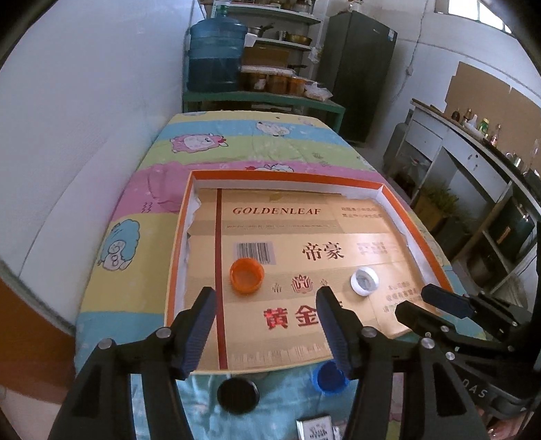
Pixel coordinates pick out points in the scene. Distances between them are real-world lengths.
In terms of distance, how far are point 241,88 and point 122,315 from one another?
105.3 cm

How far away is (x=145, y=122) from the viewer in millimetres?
372

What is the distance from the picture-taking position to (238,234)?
22.8 cm

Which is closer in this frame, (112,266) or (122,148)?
(112,266)

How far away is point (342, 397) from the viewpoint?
0.12 m

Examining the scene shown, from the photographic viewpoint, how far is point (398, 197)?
37.3 centimetres

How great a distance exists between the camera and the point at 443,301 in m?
0.14

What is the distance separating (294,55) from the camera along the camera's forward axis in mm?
1668

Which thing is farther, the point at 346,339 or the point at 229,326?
the point at 229,326

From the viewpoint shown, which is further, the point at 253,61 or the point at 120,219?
the point at 253,61

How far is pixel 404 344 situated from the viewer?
0.06 meters

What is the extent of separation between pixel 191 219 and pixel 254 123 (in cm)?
39.9

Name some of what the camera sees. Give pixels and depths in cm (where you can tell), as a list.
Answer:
- pastel cartoon cloth [139, 216]: 22.9 cm
- black cap [238, 397]: 10.9 cm
- small box [315, 429]
- shallow orange-rimmed tray [178, 256]: 17.3 cm
- blue cap [330, 377]: 12.8 cm
- orange cap [246, 275]: 18.6 cm

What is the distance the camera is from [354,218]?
0.28m

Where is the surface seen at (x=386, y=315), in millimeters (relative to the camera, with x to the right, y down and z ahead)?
(122, 97, 180)

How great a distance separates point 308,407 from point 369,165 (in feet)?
1.59

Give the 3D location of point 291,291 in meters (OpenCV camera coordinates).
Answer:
(0.020, 0.066, 0.188)

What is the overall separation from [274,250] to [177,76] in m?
0.81
